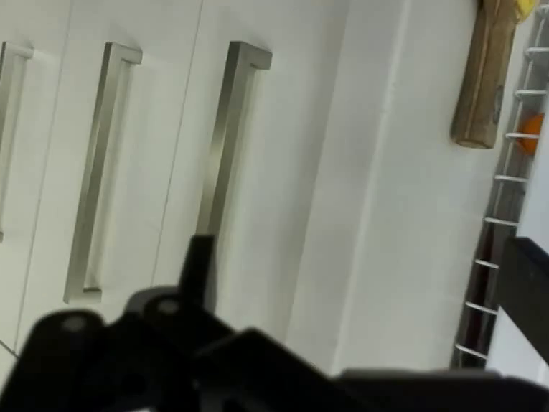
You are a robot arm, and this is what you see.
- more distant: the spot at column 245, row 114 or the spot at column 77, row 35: The spot at column 77, row 35.
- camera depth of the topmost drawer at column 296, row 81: 14.2 inches.
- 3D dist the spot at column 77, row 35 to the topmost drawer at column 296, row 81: 13.3 inches.
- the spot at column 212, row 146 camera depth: 14.5 inches.
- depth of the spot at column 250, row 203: 15.0 inches.
